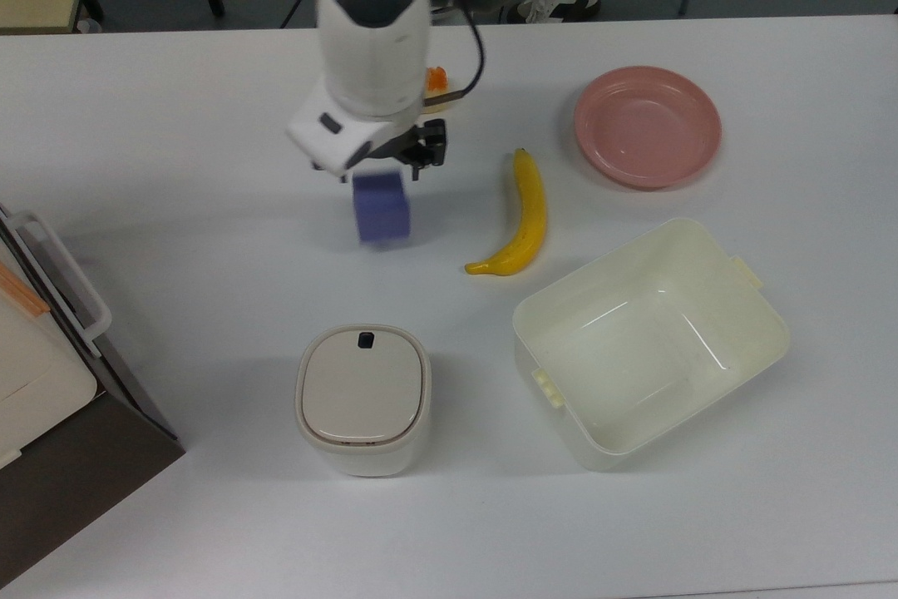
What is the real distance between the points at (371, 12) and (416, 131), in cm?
24.7
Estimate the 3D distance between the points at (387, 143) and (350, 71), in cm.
13.7
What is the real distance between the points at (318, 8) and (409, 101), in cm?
11.6
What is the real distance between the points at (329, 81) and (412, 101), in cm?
7.1
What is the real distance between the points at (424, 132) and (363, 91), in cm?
16.7
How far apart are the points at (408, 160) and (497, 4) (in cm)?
21.1
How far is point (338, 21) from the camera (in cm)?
52.3
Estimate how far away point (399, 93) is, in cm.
61.1
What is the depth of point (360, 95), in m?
0.61
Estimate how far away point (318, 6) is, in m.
0.54
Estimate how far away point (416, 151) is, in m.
0.81
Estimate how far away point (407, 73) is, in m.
0.58
